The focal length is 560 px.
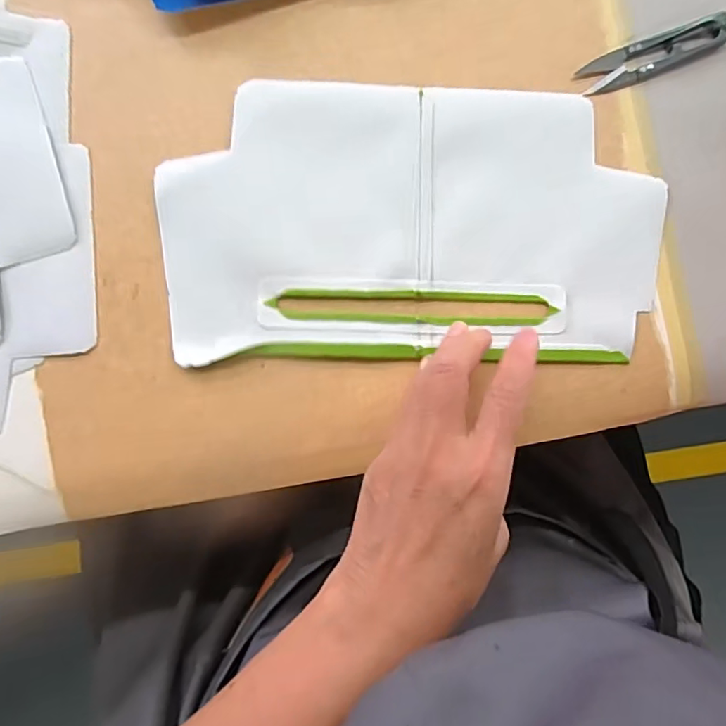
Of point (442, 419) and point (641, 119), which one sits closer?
point (442, 419)

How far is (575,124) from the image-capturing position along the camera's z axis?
33.0cm

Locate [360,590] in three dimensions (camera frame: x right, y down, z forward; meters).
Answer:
(0.000, 0.101, 0.255)

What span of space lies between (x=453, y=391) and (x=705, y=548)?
25.61 inches

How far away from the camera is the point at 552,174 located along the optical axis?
0.328 metres

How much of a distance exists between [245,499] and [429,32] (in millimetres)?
347

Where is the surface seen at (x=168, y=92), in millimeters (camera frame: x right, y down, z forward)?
(-115, -162, 343)

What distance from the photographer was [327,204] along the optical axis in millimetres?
330

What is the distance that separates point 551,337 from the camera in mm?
321

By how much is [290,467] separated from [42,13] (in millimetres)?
307

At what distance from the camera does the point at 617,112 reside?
1.088 ft

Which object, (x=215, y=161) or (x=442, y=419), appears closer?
(x=442, y=419)

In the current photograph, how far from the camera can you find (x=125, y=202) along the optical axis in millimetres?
338

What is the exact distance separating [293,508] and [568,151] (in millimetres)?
319

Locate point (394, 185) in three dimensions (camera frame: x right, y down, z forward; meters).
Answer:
(0.020, -0.105, 0.330)

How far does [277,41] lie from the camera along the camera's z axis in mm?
342

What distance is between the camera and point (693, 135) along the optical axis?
0.327 meters

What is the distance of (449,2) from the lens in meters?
0.337

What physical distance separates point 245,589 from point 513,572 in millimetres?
213

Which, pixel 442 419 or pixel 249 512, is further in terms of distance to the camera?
pixel 249 512

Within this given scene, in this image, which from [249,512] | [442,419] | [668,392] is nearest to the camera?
[442,419]

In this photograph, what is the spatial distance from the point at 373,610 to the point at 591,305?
0.207 meters

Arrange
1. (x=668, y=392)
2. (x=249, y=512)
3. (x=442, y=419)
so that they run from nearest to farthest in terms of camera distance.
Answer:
1. (x=442, y=419)
2. (x=668, y=392)
3. (x=249, y=512)
